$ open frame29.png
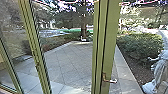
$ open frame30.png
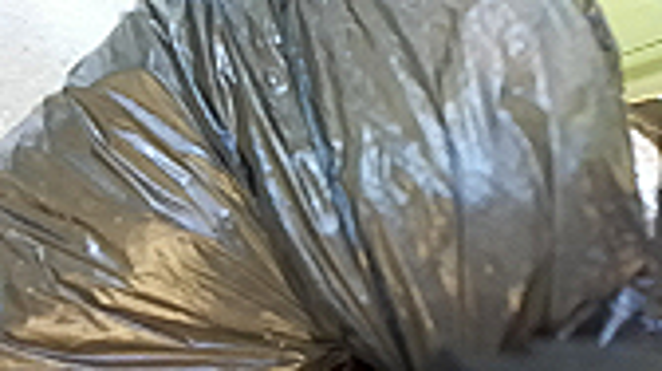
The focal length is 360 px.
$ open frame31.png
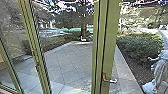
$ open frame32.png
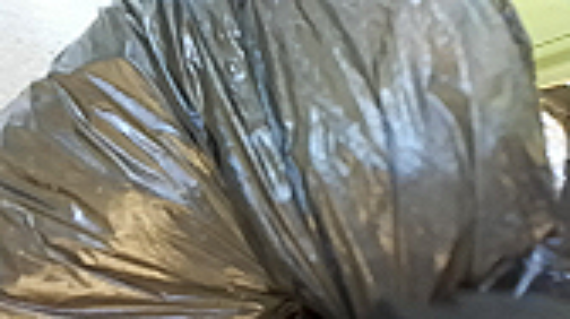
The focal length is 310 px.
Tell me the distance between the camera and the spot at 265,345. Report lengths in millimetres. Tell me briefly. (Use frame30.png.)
Roughly 130 millimeters from the viewpoint.
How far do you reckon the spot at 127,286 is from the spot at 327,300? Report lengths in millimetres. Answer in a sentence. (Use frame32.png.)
It's about 83 millimeters.
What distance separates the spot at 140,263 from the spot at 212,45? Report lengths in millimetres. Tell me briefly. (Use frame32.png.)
Somewhere around 98 millimeters.
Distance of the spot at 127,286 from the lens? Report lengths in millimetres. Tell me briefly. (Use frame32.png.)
128 millimeters or so.
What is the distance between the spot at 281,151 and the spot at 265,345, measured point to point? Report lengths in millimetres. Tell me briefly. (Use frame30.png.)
Straight line: 70 millimeters.
